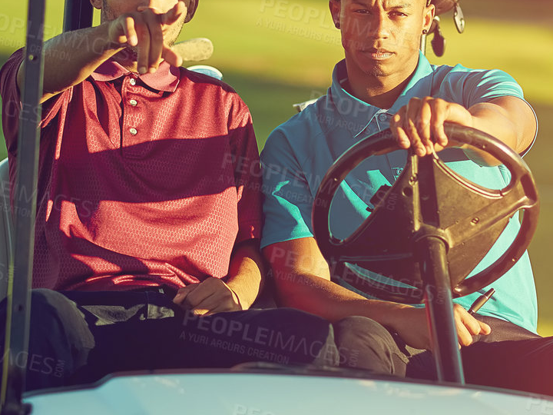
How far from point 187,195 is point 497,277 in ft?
2.91

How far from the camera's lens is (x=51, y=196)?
5.22m

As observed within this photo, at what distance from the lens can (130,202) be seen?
5.30 metres

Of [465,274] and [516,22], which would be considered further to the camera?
[516,22]

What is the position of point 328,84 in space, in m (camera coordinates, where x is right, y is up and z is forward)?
(0.78, 1.86, 37.81)

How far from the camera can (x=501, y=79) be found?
19.1 ft

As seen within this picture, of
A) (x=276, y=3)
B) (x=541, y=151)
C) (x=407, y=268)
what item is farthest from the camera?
(x=276, y=3)

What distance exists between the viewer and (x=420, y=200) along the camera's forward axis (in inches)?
181

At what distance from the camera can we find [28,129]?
3659 millimetres

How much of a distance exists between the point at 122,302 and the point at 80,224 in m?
0.28

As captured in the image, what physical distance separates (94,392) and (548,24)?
162 feet

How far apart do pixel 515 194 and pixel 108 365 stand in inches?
32.3

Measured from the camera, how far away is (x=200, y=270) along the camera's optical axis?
211 inches

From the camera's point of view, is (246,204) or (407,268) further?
(246,204)

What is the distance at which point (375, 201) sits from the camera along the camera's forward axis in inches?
205

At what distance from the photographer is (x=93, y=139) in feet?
17.5

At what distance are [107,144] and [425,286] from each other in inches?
42.1

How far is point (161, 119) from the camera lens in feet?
18.1

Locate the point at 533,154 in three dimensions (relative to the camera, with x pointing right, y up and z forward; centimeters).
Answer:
(283, 59, 2754)

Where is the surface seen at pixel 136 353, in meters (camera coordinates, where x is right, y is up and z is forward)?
(-0.26, -0.27, 4.62)

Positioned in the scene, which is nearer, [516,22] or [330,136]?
[330,136]

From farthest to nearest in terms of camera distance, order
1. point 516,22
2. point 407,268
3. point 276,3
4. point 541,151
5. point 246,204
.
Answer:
point 516,22, point 276,3, point 541,151, point 246,204, point 407,268

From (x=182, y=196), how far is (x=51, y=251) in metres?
0.40
